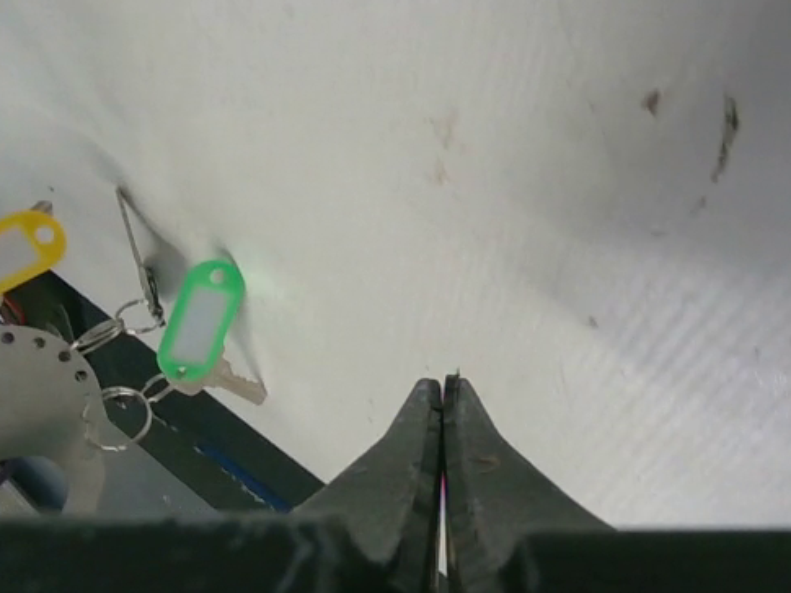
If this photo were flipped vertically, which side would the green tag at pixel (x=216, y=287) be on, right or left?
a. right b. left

b

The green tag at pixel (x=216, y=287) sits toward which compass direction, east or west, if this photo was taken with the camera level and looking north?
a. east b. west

b

